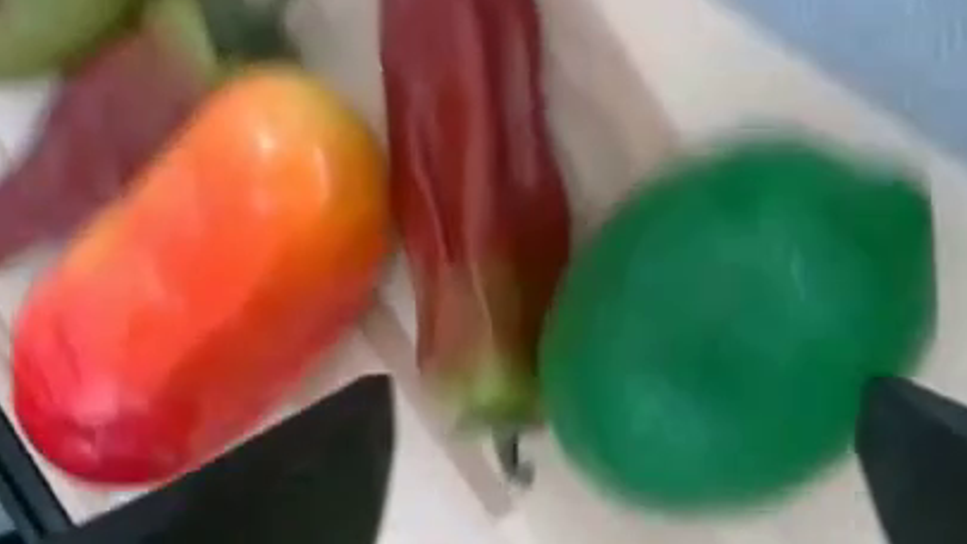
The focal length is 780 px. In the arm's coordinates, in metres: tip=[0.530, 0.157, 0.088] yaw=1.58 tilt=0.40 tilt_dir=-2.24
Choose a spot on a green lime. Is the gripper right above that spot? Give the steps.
Green lime: pixel (734, 320)
Spot straight below the gripper: (656, 372)
Error right in the picture ≈ 0.013 m
Error up in the picture ≈ 0.009 m
Picture right, in the arm's axes = (cos(yaw), sin(yaw)) = (cos(1.58), sin(1.58)) = (-0.009, 1.000)
Picture up, in the arm's axes = (-sin(yaw), cos(yaw)) = (-1.000, -0.009)
Move = error right × picture right + error up × picture up = 0.013 × (-0.009, 1.000) + 0.009 × (-1.000, -0.009) = (-0.009, 0.013) m
Goal = tip + move = (0.530, 0.157) + (-0.009, 0.013) = (0.521, 0.170) m
Distance to move = √((-0.009)² + 0.013²) = 0.016 m
Lined up (within 0.02 m)? 0.016 < 0.02, so yes
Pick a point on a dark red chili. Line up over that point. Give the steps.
Dark red chili: pixel (466, 177)
Spot straight below the gripper: (656, 372)
Error right in the picture ≈ -0.048 m
Error up in the picture ≈ 0.032 m
Picture right, in the arm's axes = (cos(yaw), sin(yaw)) = (cos(1.58), sin(1.58)) = (-0.009, 1.000)
Picture up, in the arm's axes = (-sin(yaw), cos(yaw)) = (-1.000, -0.009)
Move = error right × picture right + error up × picture up = -0.048 × (-0.009, 1.000) + 0.032 × (-1.000, -0.009) = (-0.032, -0.048) m
Goal = tip + move = (0.530, 0.157) + (-0.032, -0.048) = (0.498, 0.109) m
Distance to move = √((-0.032)² + (-0.048)²) = 0.058 m
Lined up before the move (within 0.02 m)? 0.058 ≥ 0.02, so no
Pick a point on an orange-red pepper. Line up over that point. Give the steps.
Orange-red pepper: pixel (206, 261)
Spot straight below the gripper: (656, 372)
Error right in the picture ≈ -0.103 m
Error up in the picture ≈ 0.014 m
Picture right, in the arm's axes = (cos(yaw), sin(yaw)) = (cos(1.58), sin(1.58)) = (-0.009, 1.000)
Picture up, in the arm's axes = (-sin(yaw), cos(yaw)) = (-1.000, -0.009)
Move = error right × picture right + error up × picture up = -0.103 × (-0.009, 1.000) + 0.014 × (-1.000, -0.009) = (-0.013, -0.103) m
Goal = tip + move = (0.530, 0.157) + (-0.013, -0.103) = (0.517, 0.054) m
Distance to move = √((-0.013)² + (-0.103)²) = 0.104 m
Lined up before the move (within 0.02 m)? 0.104 ≥ 0.02, so no
